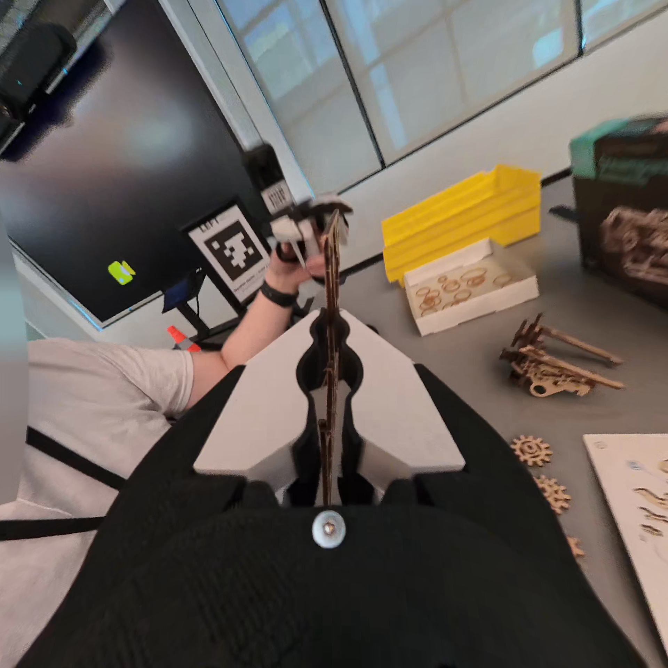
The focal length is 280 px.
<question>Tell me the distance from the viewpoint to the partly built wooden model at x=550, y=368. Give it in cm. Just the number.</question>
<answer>26.9</answer>
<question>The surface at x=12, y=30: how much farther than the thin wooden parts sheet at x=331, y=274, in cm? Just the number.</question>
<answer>178.1</answer>
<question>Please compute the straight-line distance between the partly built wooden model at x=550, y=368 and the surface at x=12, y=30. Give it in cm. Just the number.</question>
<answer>359.9</answer>
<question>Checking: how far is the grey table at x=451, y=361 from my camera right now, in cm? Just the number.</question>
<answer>38.0</answer>
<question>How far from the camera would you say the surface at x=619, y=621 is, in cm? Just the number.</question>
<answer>16.3</answer>
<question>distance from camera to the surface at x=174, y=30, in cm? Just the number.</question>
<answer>111.6</answer>
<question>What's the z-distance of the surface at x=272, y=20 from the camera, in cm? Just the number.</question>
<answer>218.7</answer>
